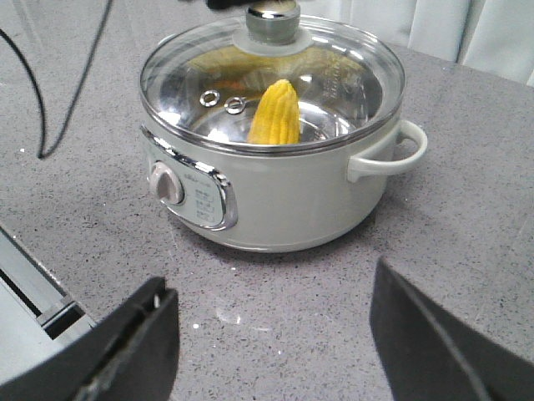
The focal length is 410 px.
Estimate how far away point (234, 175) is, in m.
0.31
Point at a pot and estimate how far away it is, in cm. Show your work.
Pixel: (260, 198)
Endpoints: (147, 171), (403, 84)
Apparent span = √((403 - 147)² + (171 - 84)²) = 270 px
Physical span ≈ 23.0 cm
Depth = focal length × physical span / apparent span = 410 × 23.0 / 270 = 34.9 cm
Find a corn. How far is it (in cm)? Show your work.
Pixel: (275, 123)
Endpoints: (256, 111), (299, 111)
Apparent span = 299 - 256 = 43 px
Physical span ≈ 4.3 cm
Depth = focal length × physical span / apparent span = 410 × 4.3 / 43 = 41.0 cm
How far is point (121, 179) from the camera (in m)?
0.48
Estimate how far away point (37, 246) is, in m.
0.41
